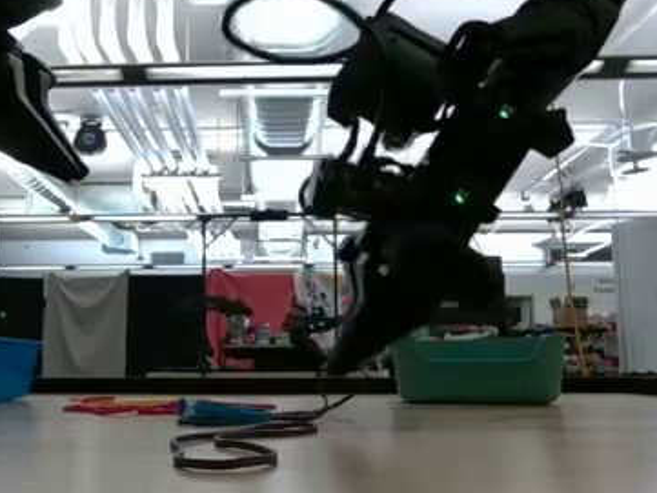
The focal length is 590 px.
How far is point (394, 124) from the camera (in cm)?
39.2
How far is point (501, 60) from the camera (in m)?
0.395
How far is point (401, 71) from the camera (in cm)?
37.6
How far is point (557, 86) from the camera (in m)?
0.389
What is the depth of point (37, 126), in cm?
36.8
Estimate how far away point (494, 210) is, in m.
0.374
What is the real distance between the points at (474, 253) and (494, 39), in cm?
15.2
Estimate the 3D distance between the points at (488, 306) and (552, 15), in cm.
18.9
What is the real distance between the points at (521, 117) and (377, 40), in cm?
10.2
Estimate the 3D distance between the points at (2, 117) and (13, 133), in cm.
1.1
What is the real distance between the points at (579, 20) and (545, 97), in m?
0.055
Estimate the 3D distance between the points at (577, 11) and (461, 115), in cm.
8.8
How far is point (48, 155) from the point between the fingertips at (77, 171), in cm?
2.6
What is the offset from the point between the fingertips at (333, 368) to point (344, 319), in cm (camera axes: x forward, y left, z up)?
0.2, -0.8, 3.3
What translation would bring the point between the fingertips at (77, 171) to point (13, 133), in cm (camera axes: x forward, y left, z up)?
-3.2, 3.0, 1.7
